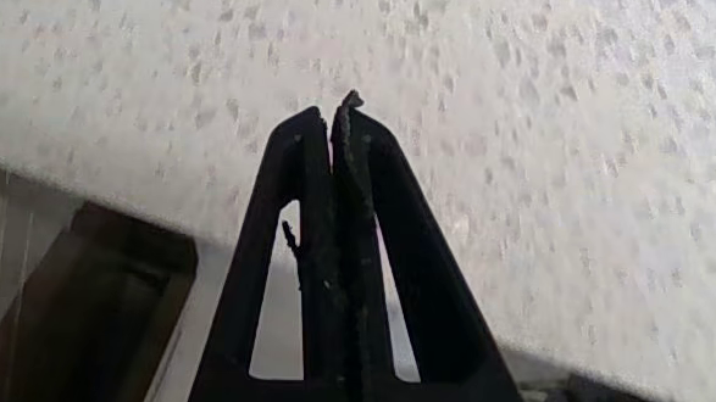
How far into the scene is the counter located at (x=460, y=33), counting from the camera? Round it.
roughly 8 inches
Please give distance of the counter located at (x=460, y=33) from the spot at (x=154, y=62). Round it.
roughly 3 inches
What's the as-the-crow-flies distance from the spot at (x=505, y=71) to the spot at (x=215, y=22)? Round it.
roughly 3 inches
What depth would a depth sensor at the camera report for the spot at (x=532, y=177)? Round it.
roughly 9 inches
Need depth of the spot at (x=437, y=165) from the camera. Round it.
roughly 9 inches
